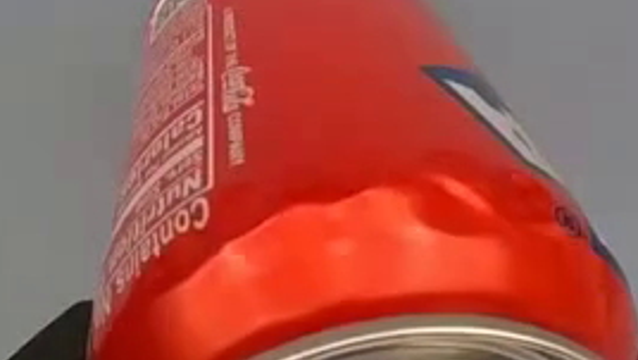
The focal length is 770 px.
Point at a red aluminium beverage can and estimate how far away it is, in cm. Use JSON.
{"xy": [343, 275], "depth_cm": 6.9}
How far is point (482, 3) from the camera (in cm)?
19.8
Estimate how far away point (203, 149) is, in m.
0.086
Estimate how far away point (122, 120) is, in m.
0.212
